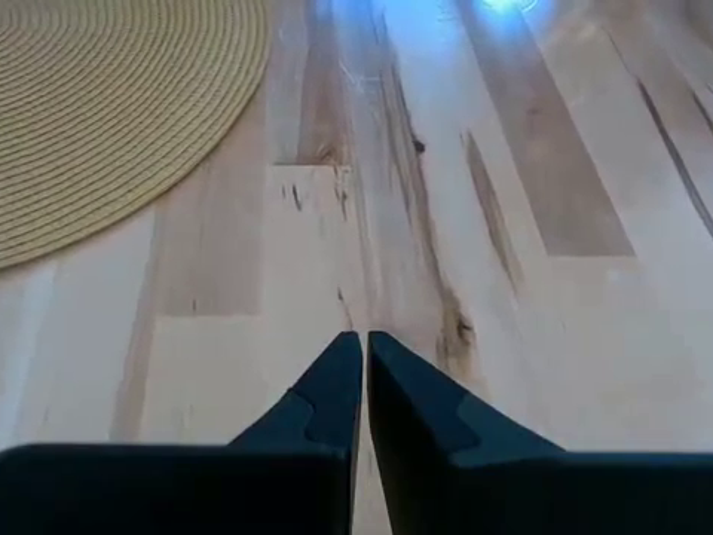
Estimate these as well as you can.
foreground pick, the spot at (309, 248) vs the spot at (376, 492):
The spot at (376, 492).
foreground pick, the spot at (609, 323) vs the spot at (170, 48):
The spot at (609, 323).
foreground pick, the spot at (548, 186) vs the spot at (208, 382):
The spot at (208, 382).
